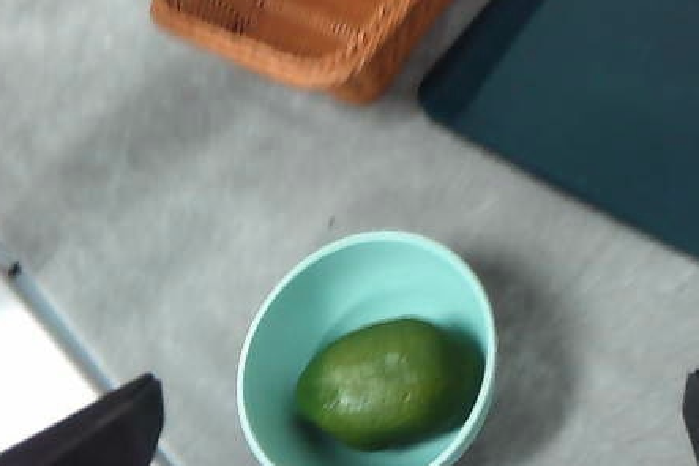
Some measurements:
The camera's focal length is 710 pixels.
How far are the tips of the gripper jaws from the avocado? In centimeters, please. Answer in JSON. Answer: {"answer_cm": 18.2}
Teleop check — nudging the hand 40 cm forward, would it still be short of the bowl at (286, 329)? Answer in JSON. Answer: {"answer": false}
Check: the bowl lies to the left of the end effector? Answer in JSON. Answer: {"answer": true}
